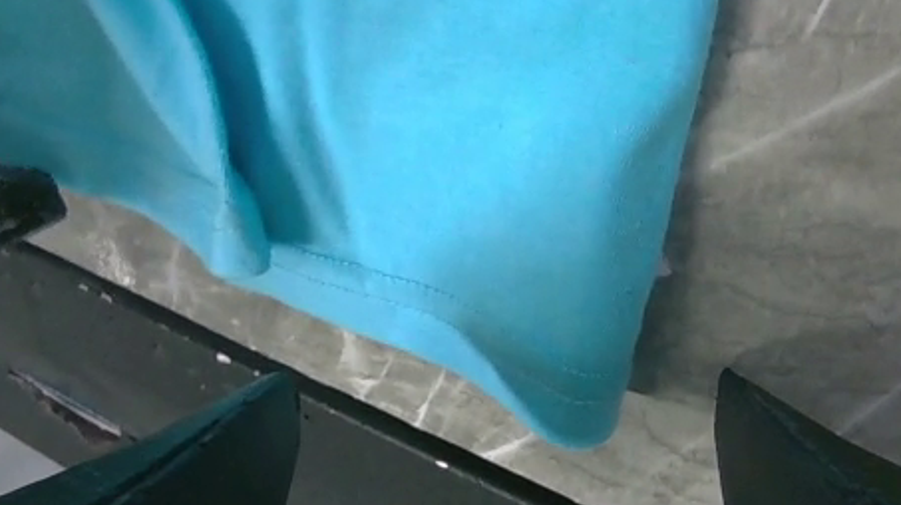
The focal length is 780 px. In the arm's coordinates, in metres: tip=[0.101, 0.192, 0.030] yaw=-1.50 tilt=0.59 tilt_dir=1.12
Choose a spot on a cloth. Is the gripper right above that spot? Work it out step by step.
Cloth: at (384, 60)
Where the gripper would land: (531, 363)
Gap right in the picture ≈ -0.037 m
Gap up in the picture ≈ 0.053 m
Picture right, in the arm's axes = (cos(yaw), sin(yaw)) = (cos(-1.50), sin(-1.50)) = (0.071, -0.997)
Picture up, in the arm's axes = (-sin(yaw), cos(yaw)) = (0.997, 0.071)
Move = gap right × picture right + gap up × picture up = -0.037 × (0.071, -0.997) + 0.053 × (0.997, 0.071) = (0.050, 0.041) m
Target = tip + move = (0.101, 0.192) + (0.050, 0.041) = (0.151, 0.233) m
Distance to move = √(0.050² + 0.041²) = 0.065 m
Lined up (within 0.02 m)? 0.065 ≥ 0.02, so no
